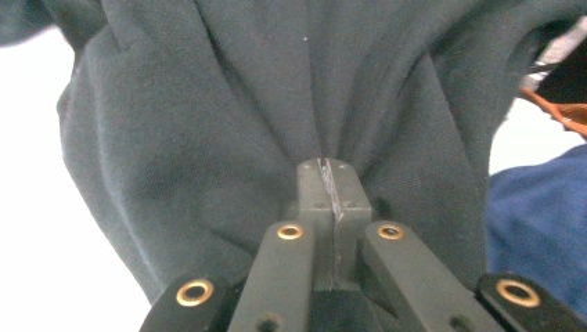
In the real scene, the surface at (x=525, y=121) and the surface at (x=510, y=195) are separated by 10.5 cm, point to point.
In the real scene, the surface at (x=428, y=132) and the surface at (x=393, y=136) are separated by 1.9 cm, point to point.
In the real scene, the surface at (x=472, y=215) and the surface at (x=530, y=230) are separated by 11.0 cm, point to point.
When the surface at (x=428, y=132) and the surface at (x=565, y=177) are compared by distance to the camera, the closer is the surface at (x=428, y=132).
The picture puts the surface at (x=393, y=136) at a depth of 15.1 cm.
